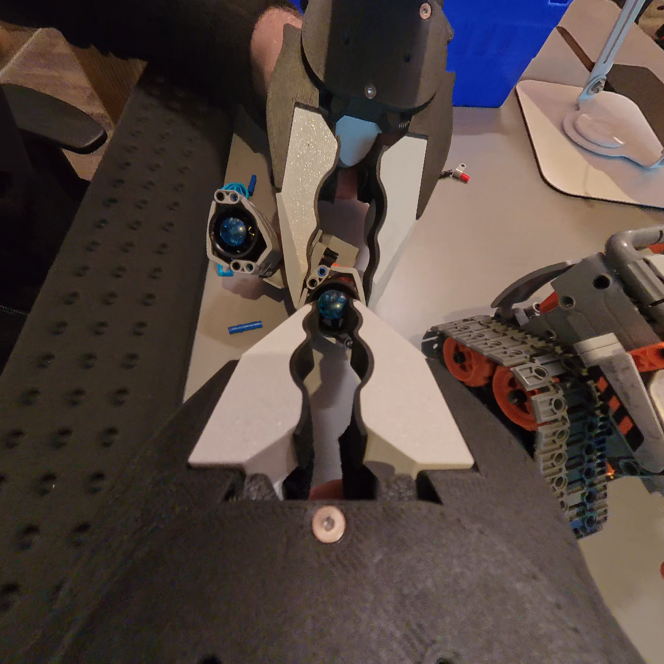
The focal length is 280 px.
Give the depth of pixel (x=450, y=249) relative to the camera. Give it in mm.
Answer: 253 millimeters
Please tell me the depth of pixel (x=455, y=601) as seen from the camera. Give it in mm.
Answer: 41 millimeters
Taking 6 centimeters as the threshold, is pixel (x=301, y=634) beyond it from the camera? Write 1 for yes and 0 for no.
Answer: 0
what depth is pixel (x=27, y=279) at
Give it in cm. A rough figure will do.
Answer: 23 centimeters
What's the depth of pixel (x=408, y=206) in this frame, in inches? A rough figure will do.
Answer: 6 inches
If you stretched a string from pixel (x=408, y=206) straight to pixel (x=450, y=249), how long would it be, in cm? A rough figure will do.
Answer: 12 centimeters
